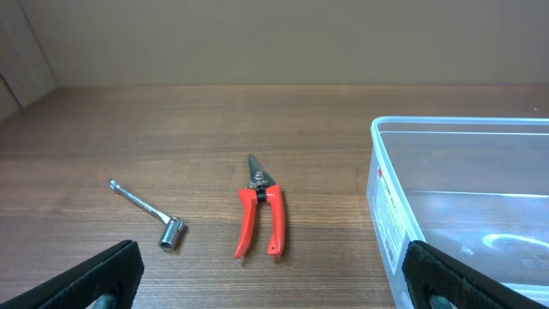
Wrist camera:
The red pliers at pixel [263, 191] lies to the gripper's left.
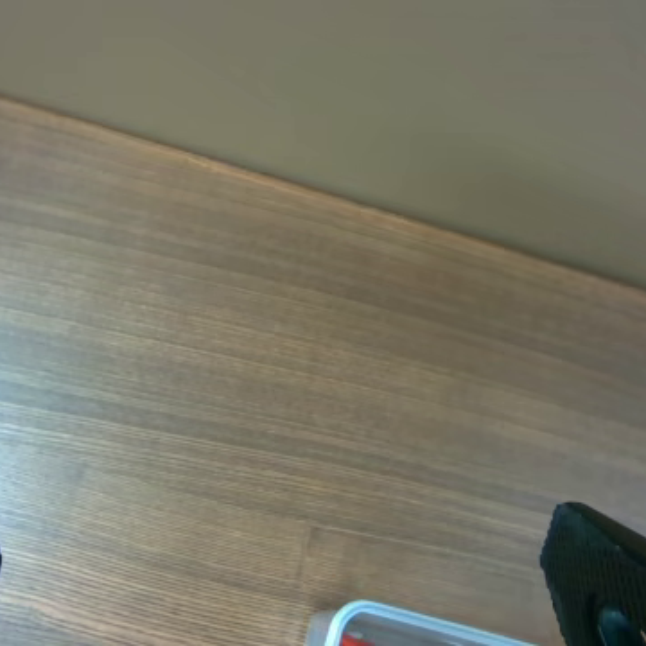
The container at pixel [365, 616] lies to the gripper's right.
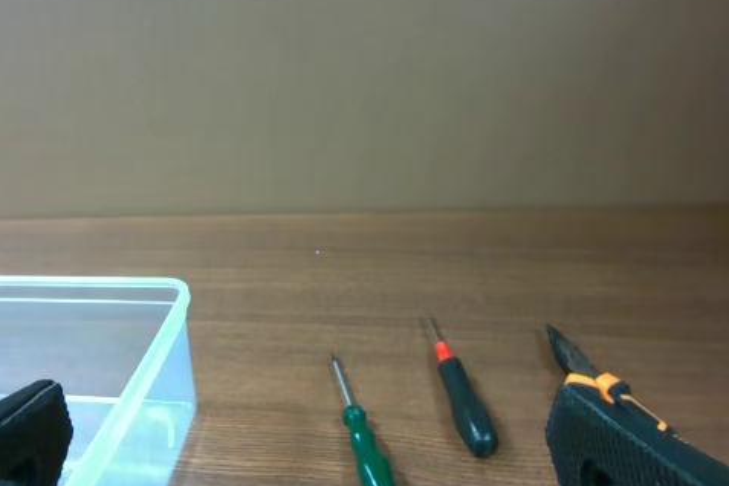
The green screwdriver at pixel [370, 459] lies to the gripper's right.
